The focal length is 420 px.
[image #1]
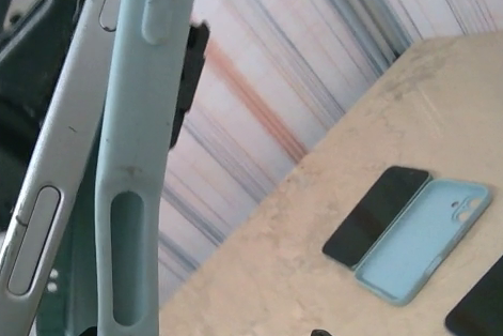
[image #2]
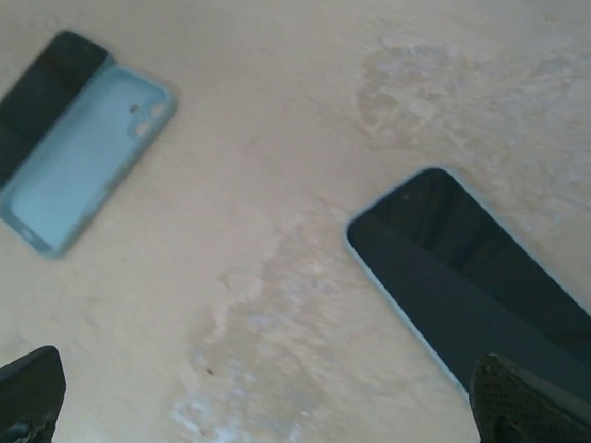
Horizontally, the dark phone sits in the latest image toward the left.
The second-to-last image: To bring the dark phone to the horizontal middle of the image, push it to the left.
